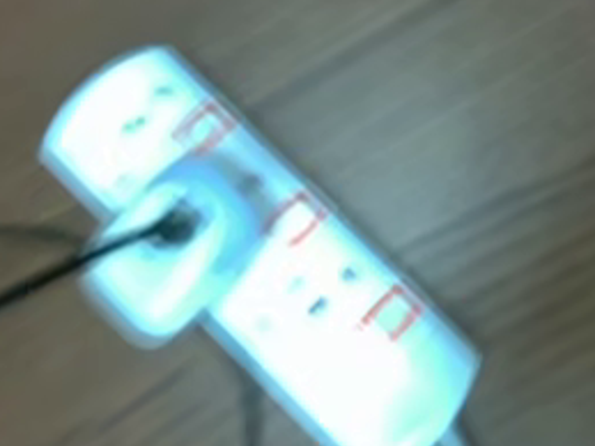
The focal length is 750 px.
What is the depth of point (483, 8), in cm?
30.8
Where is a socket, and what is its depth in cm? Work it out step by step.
Location: (331, 327)
Edge pixels: (203, 320), (324, 198)
Size in the image = √((324 − 203)² + (320 − 198)²) = 172 px
Physical size ≈ 7.2 cm
Distance from the camera = focal length × physical size / size in the image = 750 × 7.2 / 172 = 31.4 cm
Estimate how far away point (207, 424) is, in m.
0.342
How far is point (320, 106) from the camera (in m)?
0.324
